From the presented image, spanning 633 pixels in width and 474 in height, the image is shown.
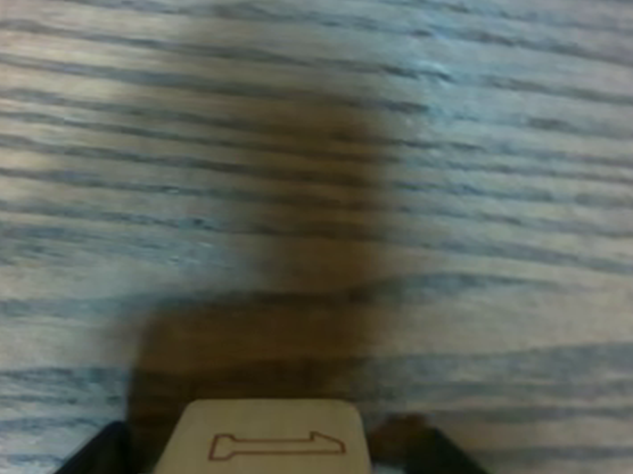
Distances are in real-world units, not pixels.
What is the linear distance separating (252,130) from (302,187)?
0.01 meters

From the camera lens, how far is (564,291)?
0.319 feet

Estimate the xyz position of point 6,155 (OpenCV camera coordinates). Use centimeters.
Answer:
(-5.1, -1.3, 9.2)

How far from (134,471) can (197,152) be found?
5.1cm

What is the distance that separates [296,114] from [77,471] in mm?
60

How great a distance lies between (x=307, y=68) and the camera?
0.09 metres

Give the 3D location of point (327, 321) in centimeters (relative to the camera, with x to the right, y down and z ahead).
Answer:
(0.2, 1.4, 9.7)

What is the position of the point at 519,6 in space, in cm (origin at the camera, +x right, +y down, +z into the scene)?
(3.1, -3.6, 9.1)

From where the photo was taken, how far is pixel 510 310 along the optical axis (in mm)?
97

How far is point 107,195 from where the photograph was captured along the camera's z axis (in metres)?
0.09

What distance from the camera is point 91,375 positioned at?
0.318 ft

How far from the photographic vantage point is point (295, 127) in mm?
93

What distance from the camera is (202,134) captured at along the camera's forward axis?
0.09 metres

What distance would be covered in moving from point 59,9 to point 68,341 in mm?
54

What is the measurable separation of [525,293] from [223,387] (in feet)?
0.17

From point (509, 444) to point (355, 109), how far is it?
63 millimetres

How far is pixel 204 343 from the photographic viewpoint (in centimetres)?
9.7

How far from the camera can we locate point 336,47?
0.300ft
